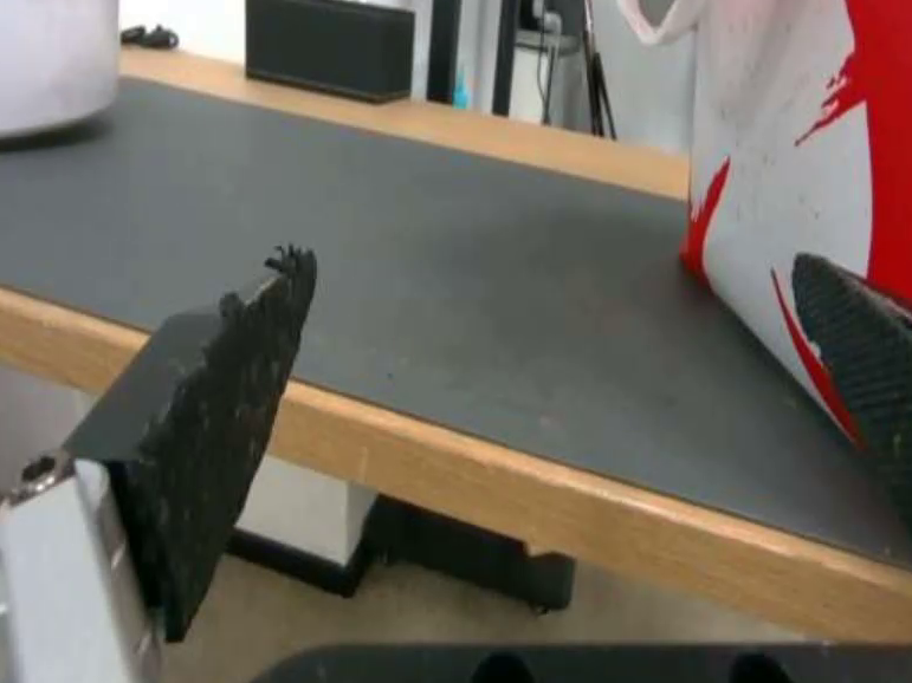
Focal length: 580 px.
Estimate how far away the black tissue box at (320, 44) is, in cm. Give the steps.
Physical size ≈ 22.7 cm
Edges: (246, 32), (412, 60)
Apparent size = √((412 − 246)² + (60 − 32)²) = 168 px
Depth = focal length × physical size ÷ apparent size = 580 × 22.7 ÷ 168 = 78.4 cm
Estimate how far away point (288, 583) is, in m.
1.156
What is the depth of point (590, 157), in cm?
69.2
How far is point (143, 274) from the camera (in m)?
0.300
